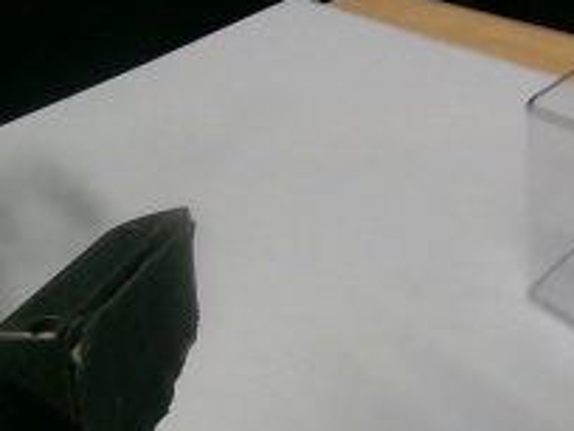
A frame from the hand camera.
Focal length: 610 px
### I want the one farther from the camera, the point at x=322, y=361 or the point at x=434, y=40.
the point at x=434, y=40

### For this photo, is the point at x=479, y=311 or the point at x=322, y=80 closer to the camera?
the point at x=479, y=311

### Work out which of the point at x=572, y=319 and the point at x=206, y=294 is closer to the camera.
the point at x=572, y=319

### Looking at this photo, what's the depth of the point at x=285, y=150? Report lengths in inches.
roughly 16.4 inches

